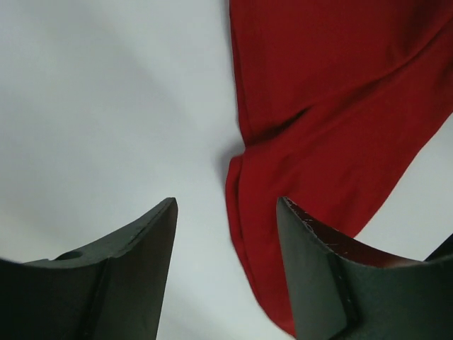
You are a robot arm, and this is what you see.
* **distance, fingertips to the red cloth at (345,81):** 23 cm
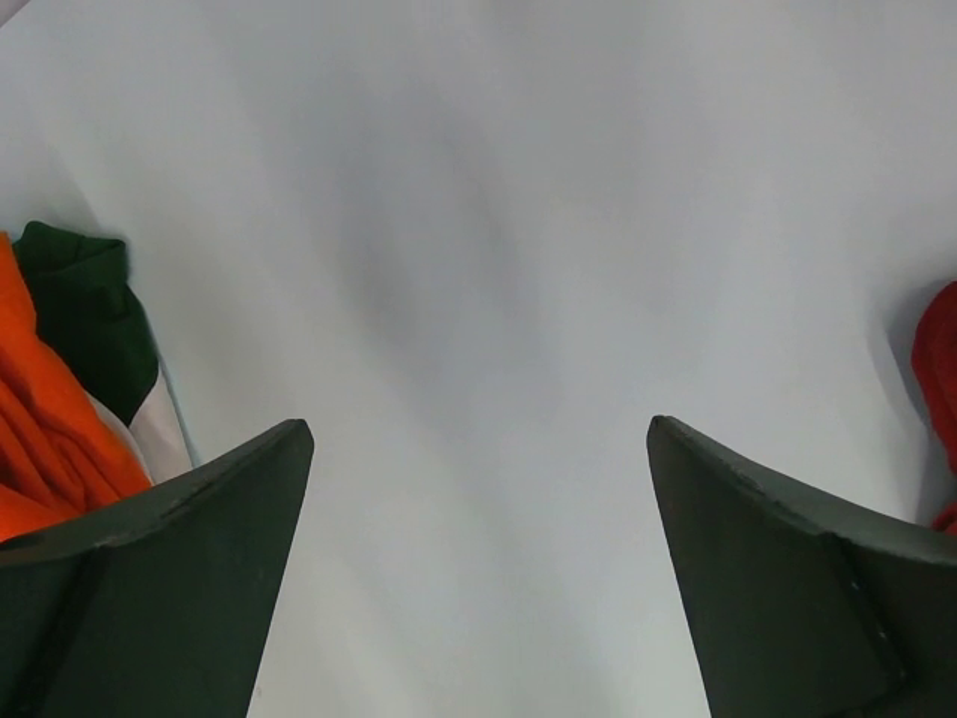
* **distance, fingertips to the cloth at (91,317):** 23 cm
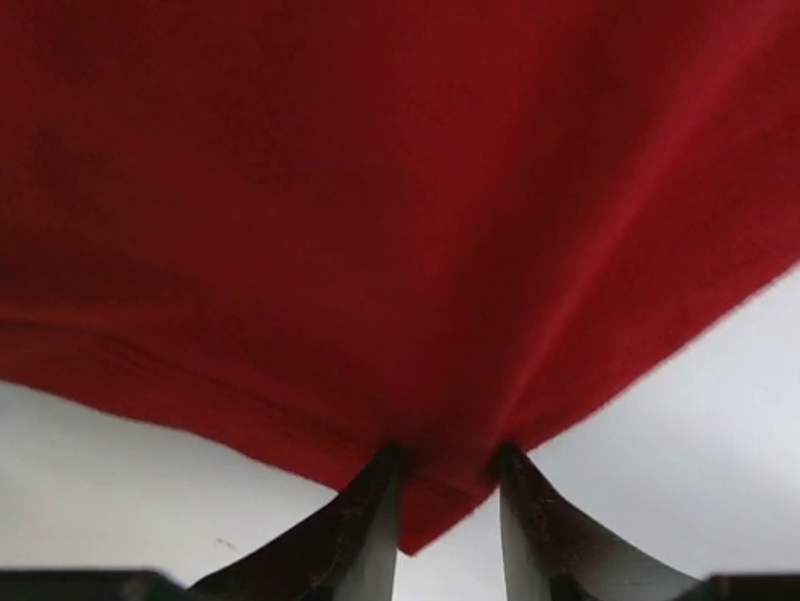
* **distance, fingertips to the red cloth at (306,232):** 6 cm
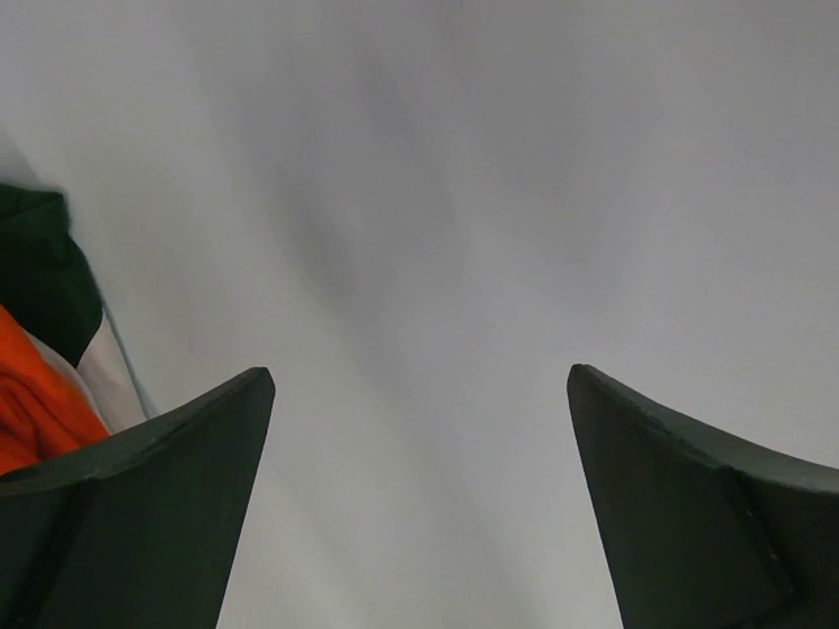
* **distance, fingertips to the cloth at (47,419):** 21 cm
